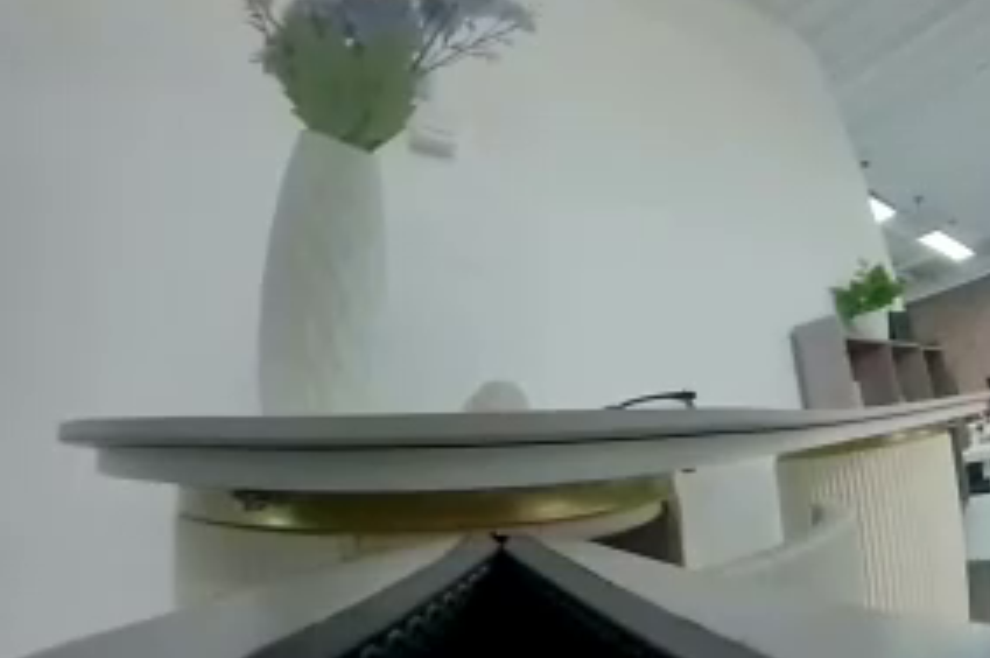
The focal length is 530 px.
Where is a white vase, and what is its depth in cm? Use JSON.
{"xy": [327, 243], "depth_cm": 28.3}
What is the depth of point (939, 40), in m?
2.267
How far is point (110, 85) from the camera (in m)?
0.702
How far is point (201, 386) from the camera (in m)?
0.655
